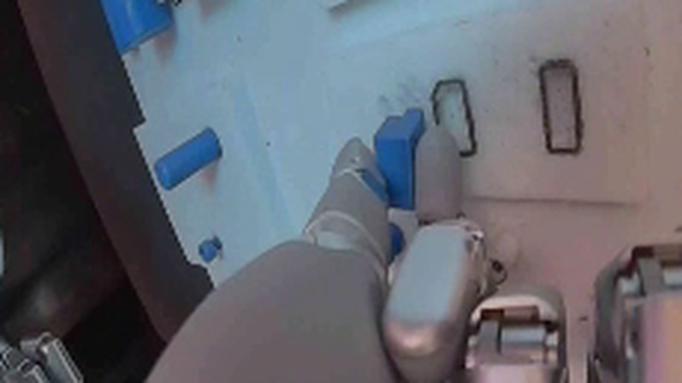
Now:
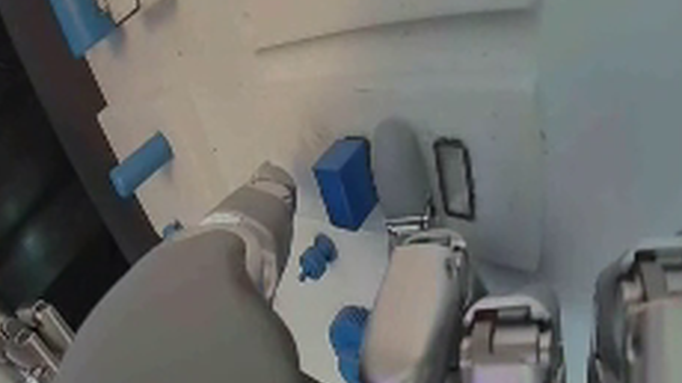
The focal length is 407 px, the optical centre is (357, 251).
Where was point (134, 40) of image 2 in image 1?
[186, 34]
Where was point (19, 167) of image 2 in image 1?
[36, 219]
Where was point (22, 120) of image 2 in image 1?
[42, 171]
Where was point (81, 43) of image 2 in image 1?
[131, 35]
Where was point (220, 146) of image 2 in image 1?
[277, 139]
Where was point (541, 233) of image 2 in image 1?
[647, 160]
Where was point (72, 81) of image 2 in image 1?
[107, 98]
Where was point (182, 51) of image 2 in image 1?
[243, 34]
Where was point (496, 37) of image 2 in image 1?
out of view
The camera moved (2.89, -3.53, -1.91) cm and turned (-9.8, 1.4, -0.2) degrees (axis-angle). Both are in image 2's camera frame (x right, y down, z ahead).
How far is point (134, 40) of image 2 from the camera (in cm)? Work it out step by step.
Match in image 1: (186, 34)
Lens distortion: too large to triangulate
Depth by eye ≈ 20.7 cm
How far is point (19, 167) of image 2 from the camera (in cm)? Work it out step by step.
Match in image 1: (36, 219)
Lens distortion: too large to triangulate
Depth by eye ≈ 76.2 cm
